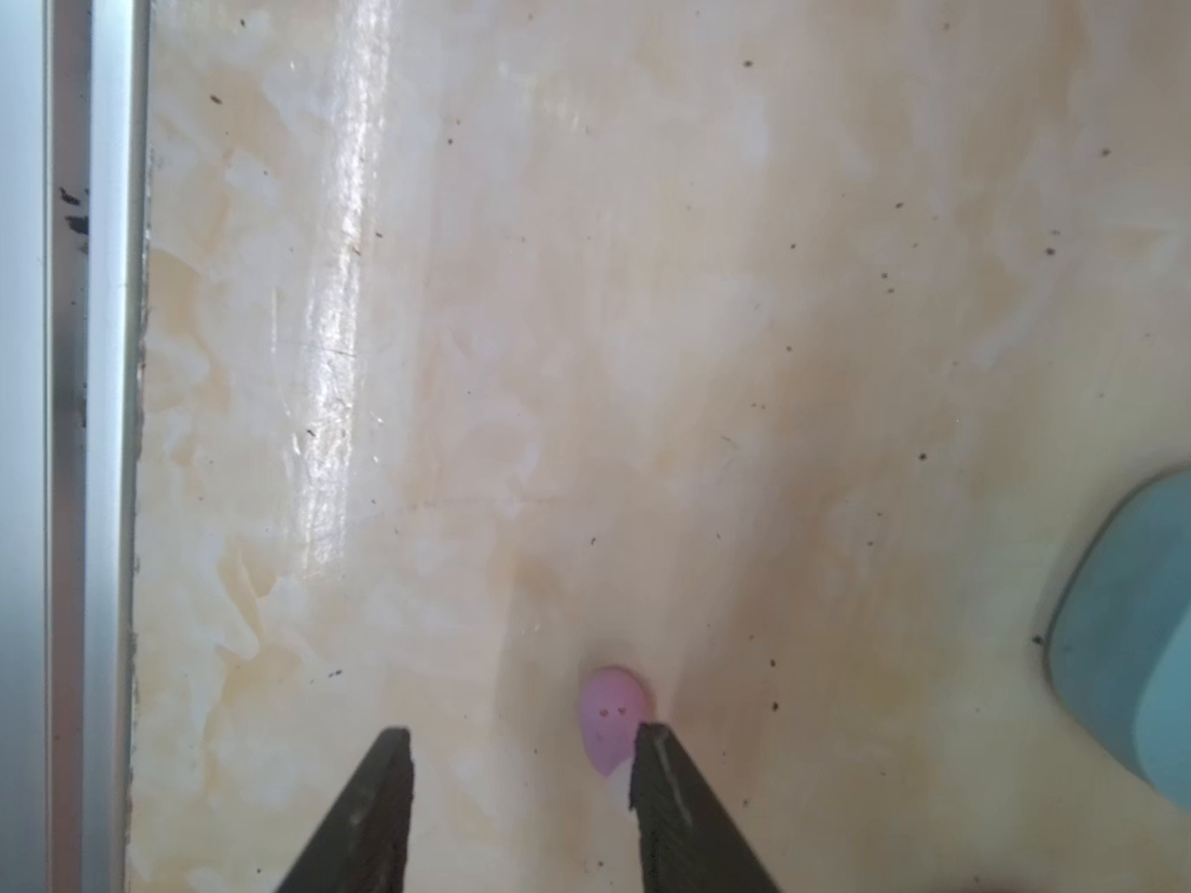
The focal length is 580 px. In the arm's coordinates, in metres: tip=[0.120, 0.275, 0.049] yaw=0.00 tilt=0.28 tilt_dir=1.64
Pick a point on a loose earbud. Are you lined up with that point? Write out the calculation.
Loose earbud: at (611, 713)
Going straight down, the gripper lands at: (524, 636)
Error right in the picture: about 0.019 m
Error up in the picture: about -0.014 m
Picture right, in the arm's axes = (cos(yaw), sin(yaw)) = (cos(0.00), sin(0.00)) = (1.000, 0.000)
Picture up, in the arm's axes = (-sin(yaw), cos(yaw)) = (0.000, 1.000)
Move = error right * picture right + error up * picture up = 0.019 * (1.000, 0.000) + (-0.014) * (0.000, 1.000) = (0.019, -0.014) m
Goal = tip + move = (0.120, 0.275) + (0.019, -0.014) = (0.139, 0.261) m
Length of the move = sqrt(0.019^2 + (-0.014)^2) = 0.024 m
Lined up (within 0.02 m)? 0.024 >= 0.02, so no
